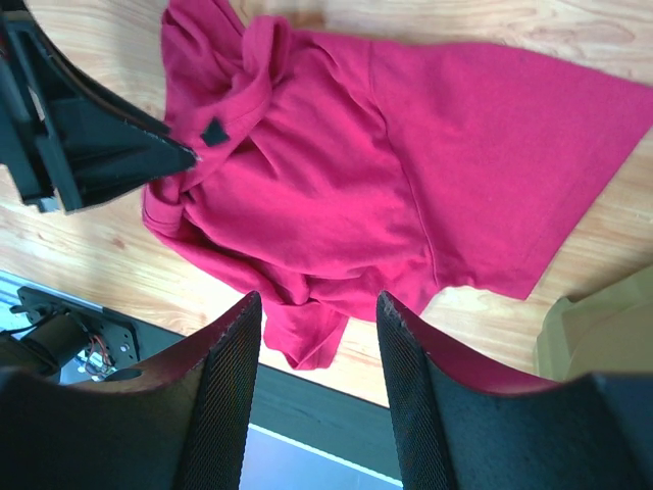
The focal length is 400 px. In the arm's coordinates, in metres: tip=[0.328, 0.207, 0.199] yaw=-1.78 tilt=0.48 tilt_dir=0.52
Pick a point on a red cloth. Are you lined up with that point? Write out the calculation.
Red cloth: pixel (409, 170)
Spot straight below the gripper: (398, 162)
Error right in the picture ≈ 0.009 m
Error up in the picture ≈ -0.006 m
Picture right, in the arm's axes = (cos(yaw), sin(yaw)) = (cos(-1.78), sin(-1.78)) = (-0.208, -0.978)
Picture up, in the arm's axes = (-sin(yaw), cos(yaw)) = (0.978, -0.208)
Move = error right * picture right + error up * picture up = 0.009 * (-0.208, -0.978) + (-0.006) * (0.978, -0.208) = (-0.008, -0.008) m
Goal = tip + move = (0.328, 0.207) + (-0.008, -0.008) = (0.320, 0.199) m
Length of the move = sqrt((-0.008)^2 + (-0.008)^2) = 0.011 m
Lined up (within 0.02 m)? 0.011 < 0.02, so yes
